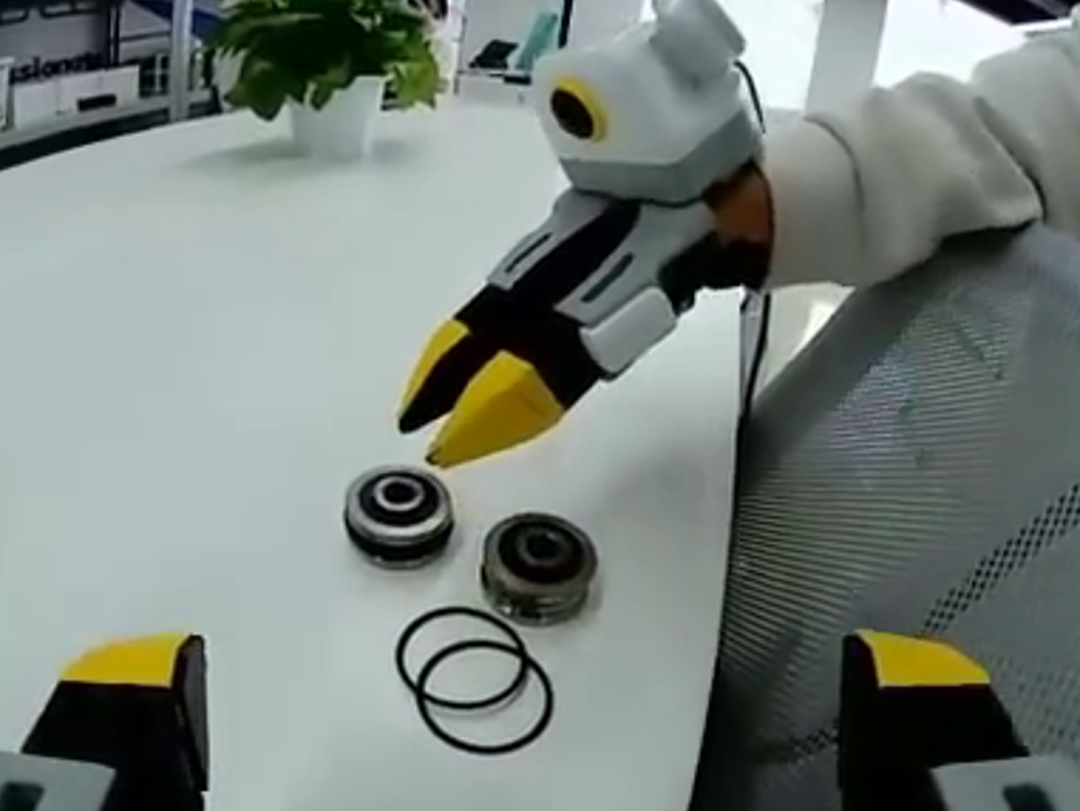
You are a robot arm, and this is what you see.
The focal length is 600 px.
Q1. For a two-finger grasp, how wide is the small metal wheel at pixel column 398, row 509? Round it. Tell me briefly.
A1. Probably around 4 cm.

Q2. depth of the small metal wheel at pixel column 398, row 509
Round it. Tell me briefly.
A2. Estimated at 22 cm.

